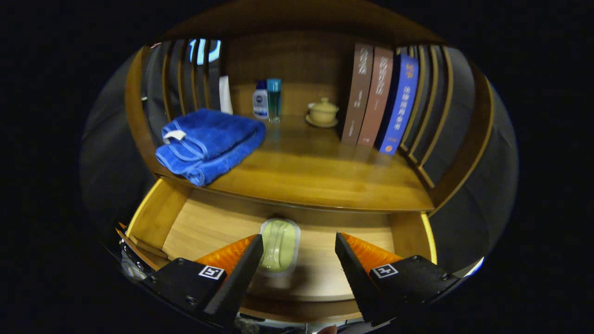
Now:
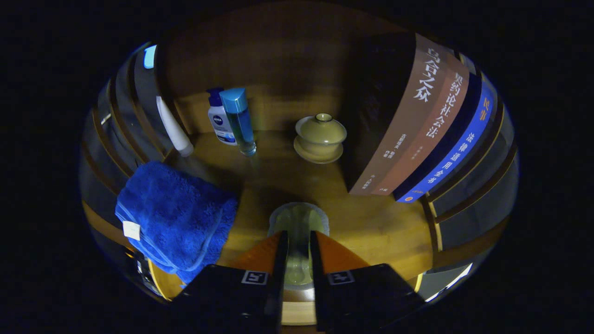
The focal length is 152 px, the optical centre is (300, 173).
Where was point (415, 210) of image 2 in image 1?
[398, 160]
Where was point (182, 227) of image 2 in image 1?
[228, 130]
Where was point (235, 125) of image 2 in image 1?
[272, 100]
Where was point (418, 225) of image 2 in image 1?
[402, 168]
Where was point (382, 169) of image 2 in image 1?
[357, 116]
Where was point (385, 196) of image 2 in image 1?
[371, 147]
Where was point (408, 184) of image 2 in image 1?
[381, 133]
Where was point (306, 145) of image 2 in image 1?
[314, 115]
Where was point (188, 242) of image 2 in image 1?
[228, 137]
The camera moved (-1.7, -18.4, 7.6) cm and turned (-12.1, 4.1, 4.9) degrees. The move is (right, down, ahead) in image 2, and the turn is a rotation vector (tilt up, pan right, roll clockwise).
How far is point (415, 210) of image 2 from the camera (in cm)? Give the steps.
In image 1: (398, 160)
Lens distortion: too large to triangulate
Depth ≈ 20.1 cm
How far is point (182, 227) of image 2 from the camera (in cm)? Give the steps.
In image 1: (228, 130)
Lens distortion: too large to triangulate
Depth ≈ 11.9 cm
